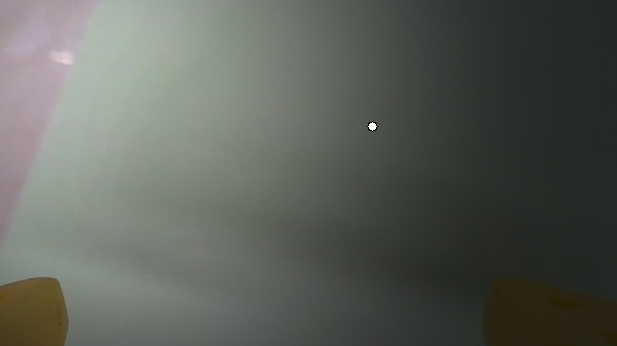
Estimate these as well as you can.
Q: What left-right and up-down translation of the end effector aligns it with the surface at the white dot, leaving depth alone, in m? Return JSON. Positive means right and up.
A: {"right_m": 0.02, "up_m": 0.02}
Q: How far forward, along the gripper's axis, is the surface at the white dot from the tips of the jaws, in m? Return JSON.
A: {"answer_m": 0.03}
